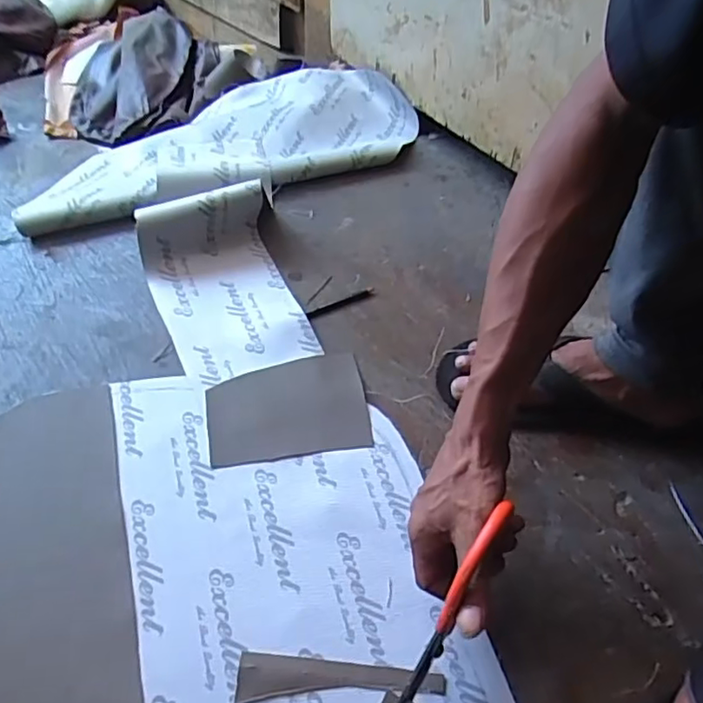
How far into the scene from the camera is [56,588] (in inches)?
19.41

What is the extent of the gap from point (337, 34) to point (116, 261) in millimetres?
526

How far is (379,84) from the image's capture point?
94.7cm

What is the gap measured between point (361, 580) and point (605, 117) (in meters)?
0.39

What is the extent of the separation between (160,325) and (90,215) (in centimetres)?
18.9

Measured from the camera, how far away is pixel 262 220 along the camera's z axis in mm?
751

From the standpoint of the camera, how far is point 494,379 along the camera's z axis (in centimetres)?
42.4

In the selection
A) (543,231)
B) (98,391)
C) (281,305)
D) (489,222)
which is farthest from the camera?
(489,222)

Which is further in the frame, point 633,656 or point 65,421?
point 65,421

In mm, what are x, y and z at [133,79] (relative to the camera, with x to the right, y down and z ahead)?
(-387, -483, 1103)

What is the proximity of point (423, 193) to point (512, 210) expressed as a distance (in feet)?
1.41

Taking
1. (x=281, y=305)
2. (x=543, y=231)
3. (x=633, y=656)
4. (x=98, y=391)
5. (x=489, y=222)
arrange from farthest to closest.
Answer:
1. (x=489, y=222)
2. (x=281, y=305)
3. (x=98, y=391)
4. (x=633, y=656)
5. (x=543, y=231)

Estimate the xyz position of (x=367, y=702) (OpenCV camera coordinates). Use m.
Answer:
(0.012, 0.259, 0.445)

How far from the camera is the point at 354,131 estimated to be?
35.78 inches

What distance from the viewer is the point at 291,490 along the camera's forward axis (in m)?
0.55

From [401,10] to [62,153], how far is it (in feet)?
2.06

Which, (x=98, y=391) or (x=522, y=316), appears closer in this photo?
(x=522, y=316)

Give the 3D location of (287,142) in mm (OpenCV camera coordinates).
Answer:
(-91, -298, 875)

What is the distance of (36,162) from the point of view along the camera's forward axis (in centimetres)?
105.1

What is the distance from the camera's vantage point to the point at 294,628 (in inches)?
18.89

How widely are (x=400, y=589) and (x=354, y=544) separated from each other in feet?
0.18

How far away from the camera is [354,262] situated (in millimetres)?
744

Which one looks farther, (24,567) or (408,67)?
(408,67)
